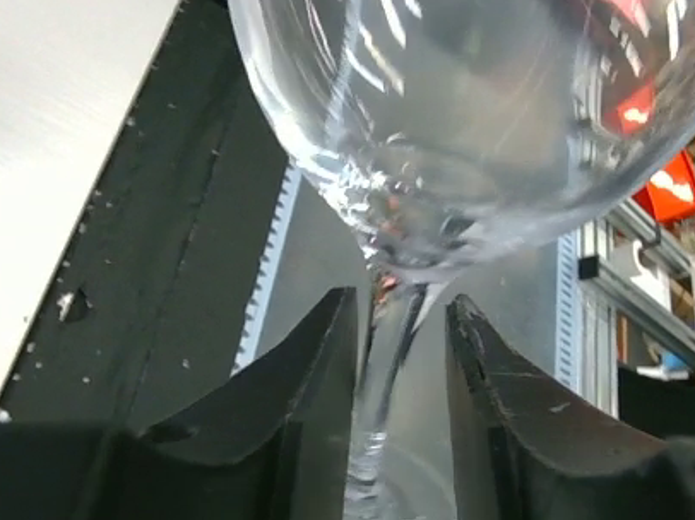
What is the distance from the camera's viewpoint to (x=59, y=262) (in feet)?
1.21

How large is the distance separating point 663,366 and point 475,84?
3.399 ft

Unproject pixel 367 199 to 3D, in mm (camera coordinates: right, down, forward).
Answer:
(3, -10, 104)

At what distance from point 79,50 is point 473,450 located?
0.39 m

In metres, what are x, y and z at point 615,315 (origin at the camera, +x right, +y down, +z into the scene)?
(0.320, 0.066, 0.782)

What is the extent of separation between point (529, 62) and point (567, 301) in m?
0.66

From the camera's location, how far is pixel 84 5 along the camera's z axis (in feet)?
1.36

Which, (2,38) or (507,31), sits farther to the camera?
(2,38)

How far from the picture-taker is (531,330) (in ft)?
2.15

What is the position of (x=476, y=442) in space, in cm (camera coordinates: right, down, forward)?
(1.6, 2.3, 8.4)

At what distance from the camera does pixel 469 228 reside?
0.343ft

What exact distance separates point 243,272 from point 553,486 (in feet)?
1.33

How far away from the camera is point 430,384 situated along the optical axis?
53.4 centimetres

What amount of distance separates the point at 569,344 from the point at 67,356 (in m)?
0.51

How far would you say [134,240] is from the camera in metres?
0.40

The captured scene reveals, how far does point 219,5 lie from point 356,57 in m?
0.43

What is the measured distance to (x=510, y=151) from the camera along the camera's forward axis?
0.10m

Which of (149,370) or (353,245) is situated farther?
(353,245)

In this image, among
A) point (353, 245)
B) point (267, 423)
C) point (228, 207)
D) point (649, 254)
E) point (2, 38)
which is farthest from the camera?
point (649, 254)

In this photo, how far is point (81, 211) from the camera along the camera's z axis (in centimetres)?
38.3

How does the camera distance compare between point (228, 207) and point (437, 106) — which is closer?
point (437, 106)

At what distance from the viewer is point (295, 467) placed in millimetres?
72

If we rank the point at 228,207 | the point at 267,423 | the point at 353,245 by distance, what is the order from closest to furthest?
the point at 267,423
the point at 228,207
the point at 353,245
